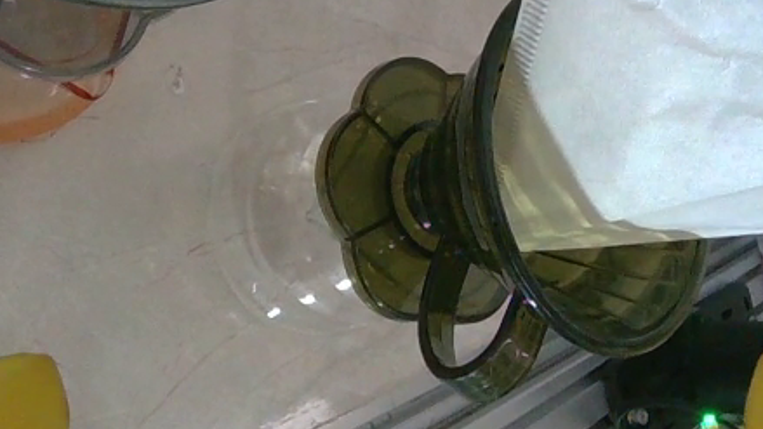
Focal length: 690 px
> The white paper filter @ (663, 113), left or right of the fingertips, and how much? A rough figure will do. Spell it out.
Right: six centimetres.
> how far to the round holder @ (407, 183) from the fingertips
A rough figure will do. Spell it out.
Fourteen centimetres.
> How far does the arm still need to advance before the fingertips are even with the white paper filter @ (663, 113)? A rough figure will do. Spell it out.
Eight centimetres.
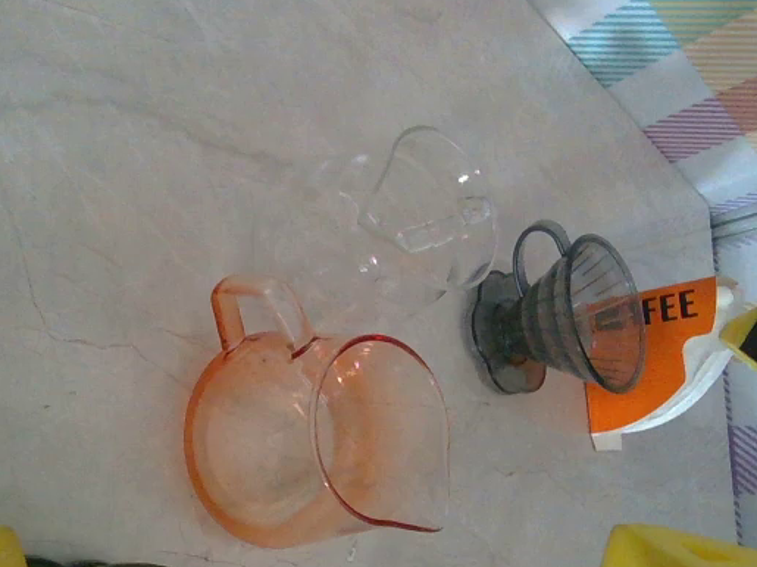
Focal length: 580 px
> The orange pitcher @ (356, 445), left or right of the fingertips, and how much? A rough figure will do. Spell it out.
Right: three centimetres.
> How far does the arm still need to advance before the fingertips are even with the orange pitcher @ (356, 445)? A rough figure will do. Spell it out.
Nineteen centimetres.
